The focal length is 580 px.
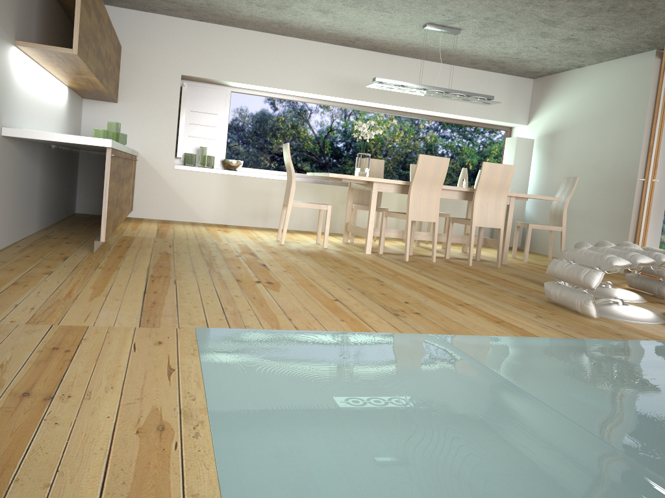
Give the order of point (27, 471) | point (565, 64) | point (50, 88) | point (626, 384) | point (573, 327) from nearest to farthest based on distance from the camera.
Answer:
1. point (27, 471)
2. point (626, 384)
3. point (573, 327)
4. point (50, 88)
5. point (565, 64)

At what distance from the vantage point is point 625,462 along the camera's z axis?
154 cm

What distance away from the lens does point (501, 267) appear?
5.75 metres

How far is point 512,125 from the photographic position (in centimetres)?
850

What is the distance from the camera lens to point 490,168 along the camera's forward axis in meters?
5.53

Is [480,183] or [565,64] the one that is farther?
[565,64]

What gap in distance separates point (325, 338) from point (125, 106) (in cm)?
540

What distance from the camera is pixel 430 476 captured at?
1.35m

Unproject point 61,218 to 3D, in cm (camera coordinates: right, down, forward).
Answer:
(-280, -13, 594)

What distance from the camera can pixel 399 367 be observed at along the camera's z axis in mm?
2157

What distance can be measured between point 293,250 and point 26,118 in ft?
7.98

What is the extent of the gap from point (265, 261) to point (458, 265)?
2029 millimetres

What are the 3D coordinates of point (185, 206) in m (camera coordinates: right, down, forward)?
(-1.83, -0.31, 7.17)

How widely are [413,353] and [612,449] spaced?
35.0 inches

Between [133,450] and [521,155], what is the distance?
24.3 feet

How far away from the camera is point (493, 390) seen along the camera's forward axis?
6.57 feet

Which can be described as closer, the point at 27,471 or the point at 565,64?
the point at 27,471

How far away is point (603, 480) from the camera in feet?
4.65

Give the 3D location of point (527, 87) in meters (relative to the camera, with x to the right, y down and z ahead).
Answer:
(2.81, -2.07, 8.28)

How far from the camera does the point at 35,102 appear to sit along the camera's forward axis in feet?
14.6

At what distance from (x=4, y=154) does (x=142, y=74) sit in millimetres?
3418

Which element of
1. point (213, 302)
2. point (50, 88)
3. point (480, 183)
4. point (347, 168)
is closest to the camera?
point (213, 302)

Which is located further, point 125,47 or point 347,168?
point 347,168
